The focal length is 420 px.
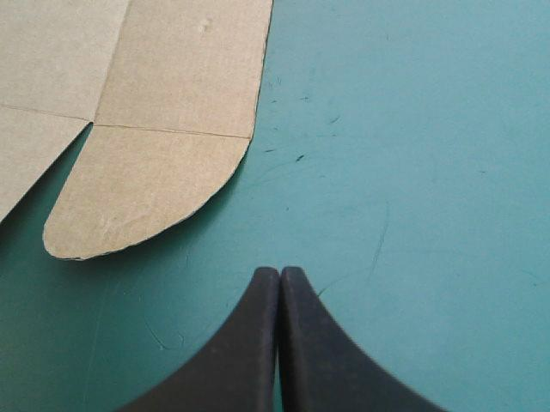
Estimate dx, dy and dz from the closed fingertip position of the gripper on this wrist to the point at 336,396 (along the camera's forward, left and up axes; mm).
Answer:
(-60, -8, 1)

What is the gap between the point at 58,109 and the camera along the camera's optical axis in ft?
0.768

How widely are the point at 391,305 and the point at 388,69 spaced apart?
0.373 ft

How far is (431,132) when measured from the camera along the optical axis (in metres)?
0.206

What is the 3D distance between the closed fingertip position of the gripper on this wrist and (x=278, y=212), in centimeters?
7.9

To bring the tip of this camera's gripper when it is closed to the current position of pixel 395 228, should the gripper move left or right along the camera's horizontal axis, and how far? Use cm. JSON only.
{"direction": "right", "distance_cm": 5.3}

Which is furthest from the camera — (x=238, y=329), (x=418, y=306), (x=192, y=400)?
(x=418, y=306)

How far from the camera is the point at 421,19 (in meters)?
0.211

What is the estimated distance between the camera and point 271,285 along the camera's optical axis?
104mm

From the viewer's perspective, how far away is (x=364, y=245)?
18.9 centimetres

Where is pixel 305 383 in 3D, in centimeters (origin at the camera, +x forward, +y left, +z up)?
(6.7, -0.5, -3.1)

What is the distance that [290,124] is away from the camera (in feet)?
0.714

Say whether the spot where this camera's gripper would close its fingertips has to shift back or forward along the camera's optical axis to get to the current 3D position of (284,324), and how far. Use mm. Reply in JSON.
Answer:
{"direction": "back", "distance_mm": 26}

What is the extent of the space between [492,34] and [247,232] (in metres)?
0.149

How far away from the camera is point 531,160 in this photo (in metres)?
0.196

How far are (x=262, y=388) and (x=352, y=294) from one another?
12.4 centimetres

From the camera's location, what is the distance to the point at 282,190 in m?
0.202

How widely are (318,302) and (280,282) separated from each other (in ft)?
0.043

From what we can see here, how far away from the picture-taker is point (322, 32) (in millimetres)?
220

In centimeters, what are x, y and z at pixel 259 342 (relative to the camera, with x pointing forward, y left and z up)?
(8.1, 0.3, -3.0)

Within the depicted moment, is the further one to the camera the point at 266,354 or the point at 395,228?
the point at 395,228

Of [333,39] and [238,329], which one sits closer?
[238,329]

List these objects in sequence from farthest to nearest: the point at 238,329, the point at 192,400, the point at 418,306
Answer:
the point at 418,306, the point at 238,329, the point at 192,400

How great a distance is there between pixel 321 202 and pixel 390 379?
5.19 inches

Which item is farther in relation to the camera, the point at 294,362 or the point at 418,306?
the point at 418,306

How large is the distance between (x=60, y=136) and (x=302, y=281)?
17.9cm

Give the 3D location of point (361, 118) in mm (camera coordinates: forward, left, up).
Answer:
(213, -44, 34)
